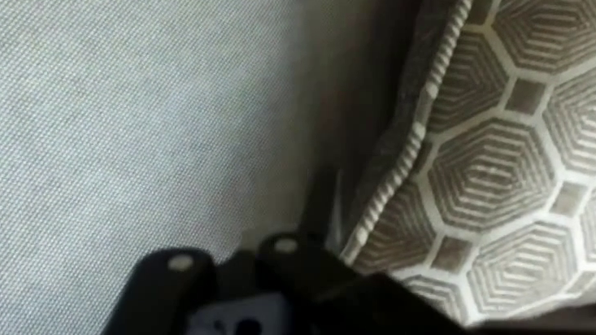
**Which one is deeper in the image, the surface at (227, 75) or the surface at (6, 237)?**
surface at (227, 75)

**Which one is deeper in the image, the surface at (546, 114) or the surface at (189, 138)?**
surface at (189, 138)

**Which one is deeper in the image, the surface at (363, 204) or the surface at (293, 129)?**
surface at (293, 129)

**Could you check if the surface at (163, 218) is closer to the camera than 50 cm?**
Yes.

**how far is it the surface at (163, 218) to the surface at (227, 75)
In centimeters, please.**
6.2

